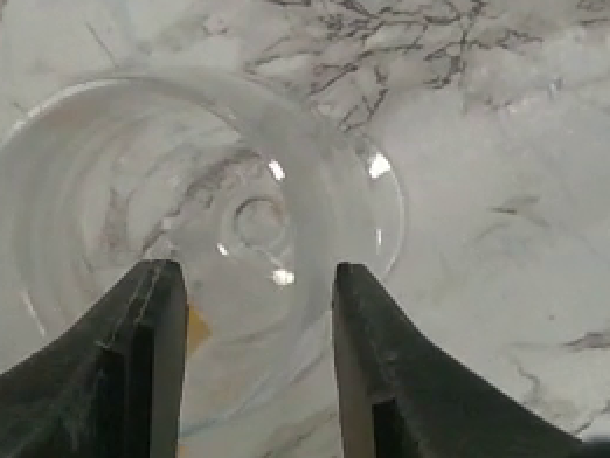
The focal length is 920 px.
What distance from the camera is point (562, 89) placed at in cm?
30.3

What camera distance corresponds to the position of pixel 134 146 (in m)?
0.33

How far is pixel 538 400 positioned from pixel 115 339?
0.23 m

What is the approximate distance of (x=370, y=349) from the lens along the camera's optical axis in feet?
0.34

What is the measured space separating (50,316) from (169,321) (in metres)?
0.21

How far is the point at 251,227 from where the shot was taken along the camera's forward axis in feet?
1.05

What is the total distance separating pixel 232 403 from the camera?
0.32m

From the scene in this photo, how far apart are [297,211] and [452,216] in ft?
0.17

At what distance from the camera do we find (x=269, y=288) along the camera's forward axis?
32.0 cm

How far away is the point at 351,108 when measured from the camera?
0.31 meters

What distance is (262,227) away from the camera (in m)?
0.32

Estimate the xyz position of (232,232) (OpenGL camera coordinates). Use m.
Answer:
(-0.025, -0.001, -0.320)

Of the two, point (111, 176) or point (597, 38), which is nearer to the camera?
point (597, 38)

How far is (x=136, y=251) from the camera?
1.073ft

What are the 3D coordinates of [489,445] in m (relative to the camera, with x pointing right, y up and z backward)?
(0.015, -0.018, -0.077)

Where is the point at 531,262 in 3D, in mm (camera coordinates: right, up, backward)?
(75, -11, -307)

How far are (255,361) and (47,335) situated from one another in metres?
0.08

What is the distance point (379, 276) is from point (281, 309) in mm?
36

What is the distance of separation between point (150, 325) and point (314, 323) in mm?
205
